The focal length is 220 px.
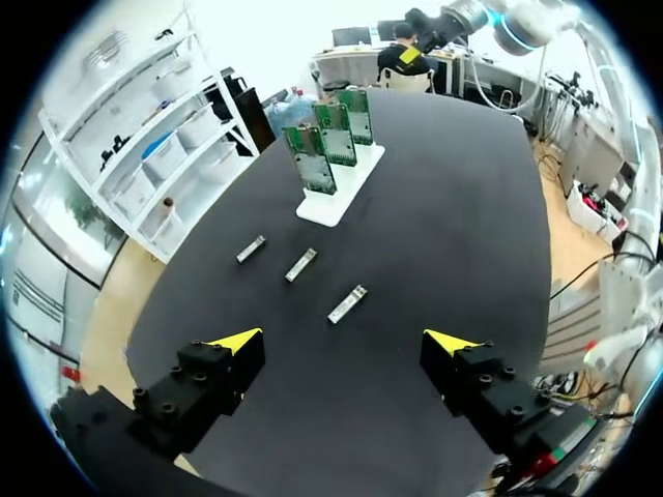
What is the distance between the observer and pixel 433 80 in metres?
1.546

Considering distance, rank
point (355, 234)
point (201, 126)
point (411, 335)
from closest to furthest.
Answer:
point (411, 335) < point (355, 234) < point (201, 126)

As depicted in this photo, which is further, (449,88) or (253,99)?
(449,88)

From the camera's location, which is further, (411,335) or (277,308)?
(277,308)

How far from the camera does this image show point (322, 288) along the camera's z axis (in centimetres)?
28.7

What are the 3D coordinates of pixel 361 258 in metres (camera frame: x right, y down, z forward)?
(0.027, 0.007, 0.301)

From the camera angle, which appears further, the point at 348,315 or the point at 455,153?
the point at 455,153

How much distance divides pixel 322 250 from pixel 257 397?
8.98 inches

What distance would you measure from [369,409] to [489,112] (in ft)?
2.776

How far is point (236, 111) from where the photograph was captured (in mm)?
1241

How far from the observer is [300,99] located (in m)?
1.679

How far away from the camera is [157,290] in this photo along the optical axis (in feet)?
1.120

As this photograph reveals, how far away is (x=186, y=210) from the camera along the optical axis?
4.663 feet

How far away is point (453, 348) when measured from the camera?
85 mm

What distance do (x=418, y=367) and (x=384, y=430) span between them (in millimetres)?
85

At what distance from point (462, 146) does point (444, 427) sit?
0.524m

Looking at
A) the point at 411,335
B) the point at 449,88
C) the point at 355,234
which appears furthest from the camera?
the point at 449,88

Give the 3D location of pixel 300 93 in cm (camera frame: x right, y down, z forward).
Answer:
(-39.8, -155.9, 168.7)

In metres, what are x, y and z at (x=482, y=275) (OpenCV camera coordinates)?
(0.192, 0.031, 0.252)

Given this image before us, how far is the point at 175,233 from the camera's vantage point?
1.220 metres

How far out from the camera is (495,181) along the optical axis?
0.333m

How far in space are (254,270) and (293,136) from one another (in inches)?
8.20

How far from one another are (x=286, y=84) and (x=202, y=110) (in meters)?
1.465
